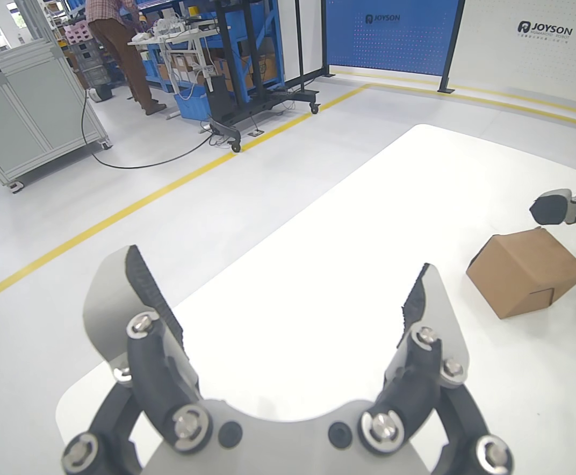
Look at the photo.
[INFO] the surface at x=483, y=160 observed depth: 0.60 m
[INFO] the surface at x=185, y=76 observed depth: 3.02 m
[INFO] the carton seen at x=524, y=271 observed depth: 0.28 m
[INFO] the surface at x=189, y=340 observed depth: 0.33 m
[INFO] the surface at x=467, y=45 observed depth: 2.34 m
